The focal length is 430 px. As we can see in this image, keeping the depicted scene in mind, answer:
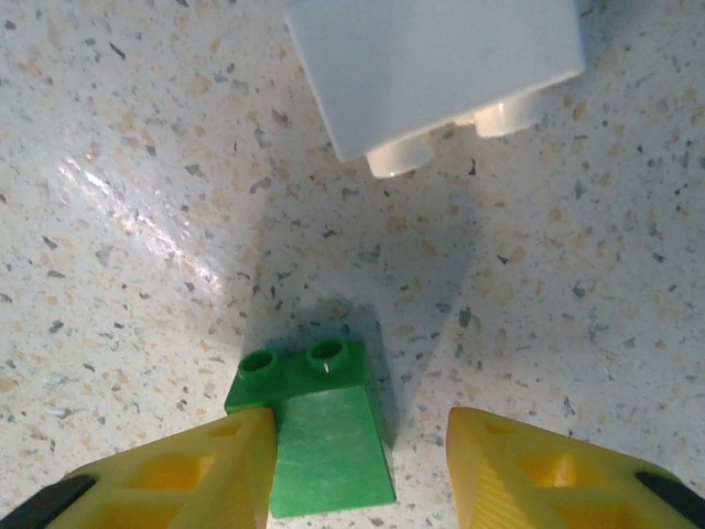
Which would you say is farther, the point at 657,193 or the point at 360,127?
the point at 657,193

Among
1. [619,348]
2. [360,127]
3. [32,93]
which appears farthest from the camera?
[619,348]

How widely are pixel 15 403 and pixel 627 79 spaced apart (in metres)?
0.16

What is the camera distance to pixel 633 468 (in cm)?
6.3

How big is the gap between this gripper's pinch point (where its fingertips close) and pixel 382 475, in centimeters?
1.5

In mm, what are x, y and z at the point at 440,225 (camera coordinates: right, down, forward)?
(18, -9, 91)

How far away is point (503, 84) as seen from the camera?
0.168 ft

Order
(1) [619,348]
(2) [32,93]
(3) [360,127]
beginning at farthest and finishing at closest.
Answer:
(1) [619,348] → (2) [32,93] → (3) [360,127]

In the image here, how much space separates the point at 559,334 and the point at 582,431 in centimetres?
3.3

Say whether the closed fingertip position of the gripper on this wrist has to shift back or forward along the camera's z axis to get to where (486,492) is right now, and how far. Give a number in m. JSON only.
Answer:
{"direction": "back", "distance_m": 0.026}

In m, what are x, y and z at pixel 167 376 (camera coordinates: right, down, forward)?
(-0.047, 0.027, 0.108)

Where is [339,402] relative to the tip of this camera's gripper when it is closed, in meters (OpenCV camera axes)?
(-0.004, -0.007, -0.003)

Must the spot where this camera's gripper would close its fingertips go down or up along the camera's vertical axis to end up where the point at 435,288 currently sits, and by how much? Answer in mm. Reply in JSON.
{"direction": "up", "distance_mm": 30}

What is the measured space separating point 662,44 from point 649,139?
0.055 feet

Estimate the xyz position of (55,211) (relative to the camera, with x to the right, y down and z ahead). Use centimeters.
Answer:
(-6.3, -1.2, 9.0)

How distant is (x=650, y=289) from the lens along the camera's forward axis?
9.8cm

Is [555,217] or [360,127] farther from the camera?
[555,217]

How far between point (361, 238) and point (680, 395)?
0.304 ft

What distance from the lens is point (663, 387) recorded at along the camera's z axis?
10.9 cm

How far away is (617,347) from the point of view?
10.4cm

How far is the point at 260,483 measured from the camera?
0.08 meters

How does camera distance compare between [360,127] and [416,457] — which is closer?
[360,127]

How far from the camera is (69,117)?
8.3 cm

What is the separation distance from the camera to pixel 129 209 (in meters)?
0.09

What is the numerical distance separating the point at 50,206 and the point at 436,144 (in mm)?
81

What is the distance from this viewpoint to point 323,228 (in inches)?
3.61

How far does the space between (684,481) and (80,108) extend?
178mm
